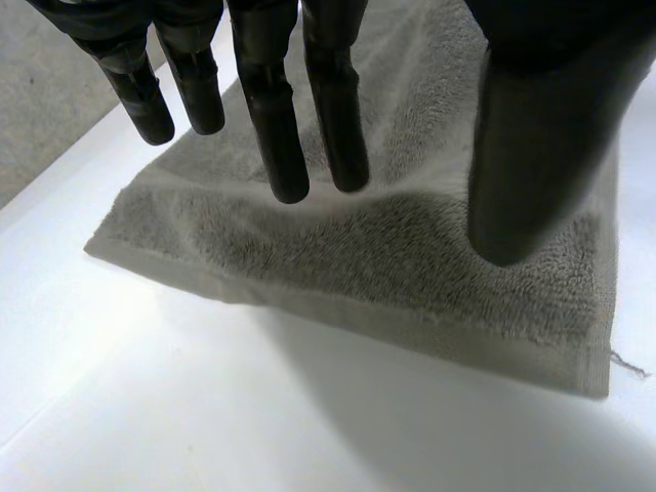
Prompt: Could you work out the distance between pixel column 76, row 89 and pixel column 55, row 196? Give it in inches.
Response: 9.3 inches.

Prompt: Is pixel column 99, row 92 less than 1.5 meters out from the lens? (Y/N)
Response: Y.

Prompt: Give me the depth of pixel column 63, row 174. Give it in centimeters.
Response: 58.5 centimeters.

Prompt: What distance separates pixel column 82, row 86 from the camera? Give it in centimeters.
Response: 64.9 centimeters.

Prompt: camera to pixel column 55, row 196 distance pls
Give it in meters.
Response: 0.519 meters.

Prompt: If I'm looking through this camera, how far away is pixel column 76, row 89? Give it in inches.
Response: 25.4 inches.

